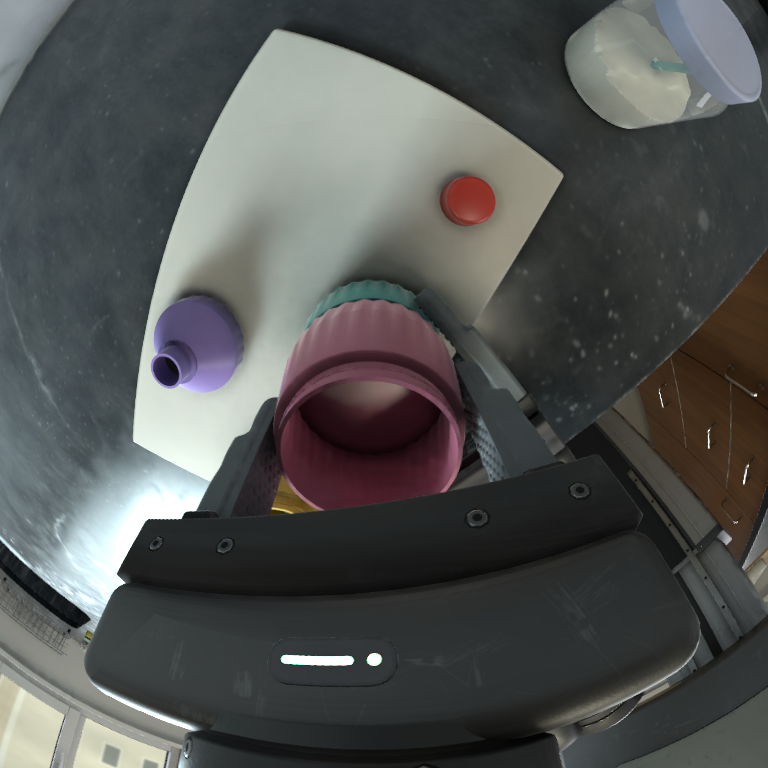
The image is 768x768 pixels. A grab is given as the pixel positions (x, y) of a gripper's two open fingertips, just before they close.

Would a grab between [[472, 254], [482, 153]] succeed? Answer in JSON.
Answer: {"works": true}

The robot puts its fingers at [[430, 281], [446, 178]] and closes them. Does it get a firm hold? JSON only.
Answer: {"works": false, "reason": "blocked"}

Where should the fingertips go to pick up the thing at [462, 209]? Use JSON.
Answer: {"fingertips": [[453, 161], [477, 241]]}

